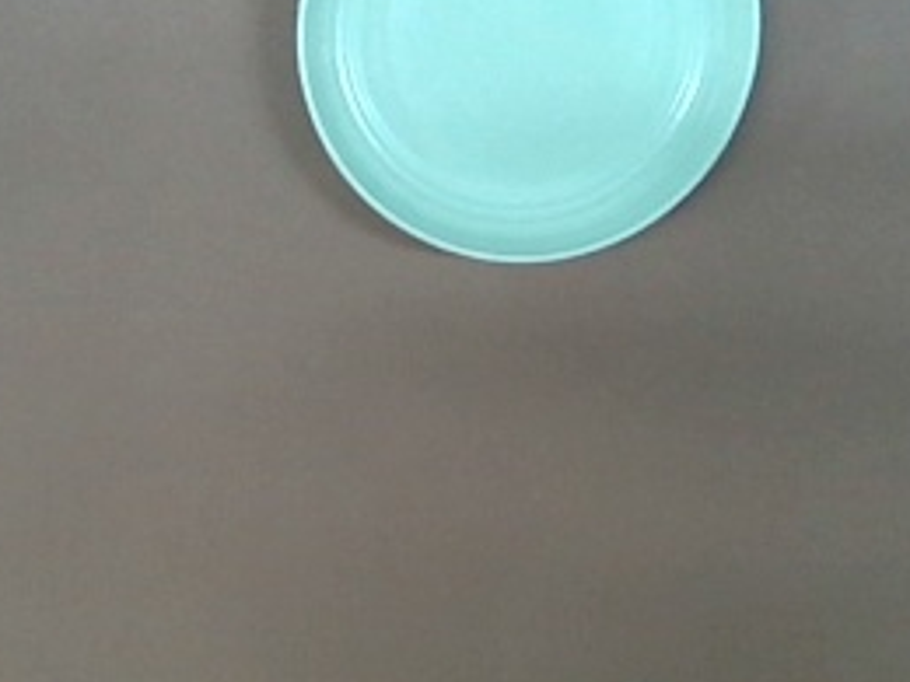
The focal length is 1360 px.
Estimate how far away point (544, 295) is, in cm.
63.3
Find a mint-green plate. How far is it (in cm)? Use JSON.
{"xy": [530, 1], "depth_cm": 60.0}
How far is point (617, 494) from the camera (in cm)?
65.4
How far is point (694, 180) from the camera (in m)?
0.59
